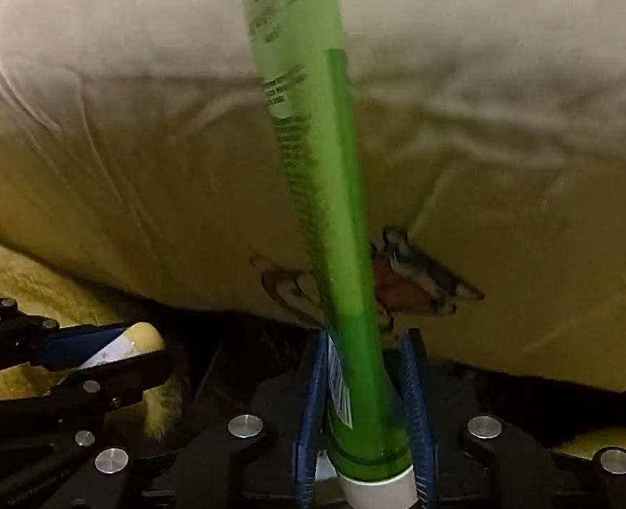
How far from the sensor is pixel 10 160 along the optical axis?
0.199 metres

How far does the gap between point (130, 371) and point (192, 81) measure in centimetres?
11.9

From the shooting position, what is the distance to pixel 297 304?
0.759ft

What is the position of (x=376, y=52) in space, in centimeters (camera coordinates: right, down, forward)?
(1.4, -4.8, 9.6)

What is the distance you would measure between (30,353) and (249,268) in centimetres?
11.3

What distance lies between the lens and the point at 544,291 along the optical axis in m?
0.141

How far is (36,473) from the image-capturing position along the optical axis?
100 millimetres

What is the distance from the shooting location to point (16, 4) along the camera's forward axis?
0.154 m

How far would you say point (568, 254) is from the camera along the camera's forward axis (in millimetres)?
120

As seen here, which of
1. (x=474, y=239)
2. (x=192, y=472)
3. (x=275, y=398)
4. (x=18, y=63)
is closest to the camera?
(x=192, y=472)

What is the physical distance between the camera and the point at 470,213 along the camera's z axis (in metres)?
0.121

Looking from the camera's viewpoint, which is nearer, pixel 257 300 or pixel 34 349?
pixel 34 349

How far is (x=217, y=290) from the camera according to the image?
0.841ft

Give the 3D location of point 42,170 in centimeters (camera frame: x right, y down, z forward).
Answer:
(-14.2, -4.2, 19.4)

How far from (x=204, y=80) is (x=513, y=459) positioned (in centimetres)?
12.3

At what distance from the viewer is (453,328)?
191 millimetres

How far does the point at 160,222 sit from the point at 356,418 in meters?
0.136

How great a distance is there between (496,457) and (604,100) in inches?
3.14

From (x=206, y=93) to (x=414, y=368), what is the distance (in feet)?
0.314

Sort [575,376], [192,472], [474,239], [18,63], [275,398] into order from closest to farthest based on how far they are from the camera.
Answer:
[192,472] → [275,398] → [474,239] → [18,63] → [575,376]

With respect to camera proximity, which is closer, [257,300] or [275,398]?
[275,398]

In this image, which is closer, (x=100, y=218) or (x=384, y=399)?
(x=384, y=399)

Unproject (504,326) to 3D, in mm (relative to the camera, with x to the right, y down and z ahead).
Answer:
(81, 32, 174)
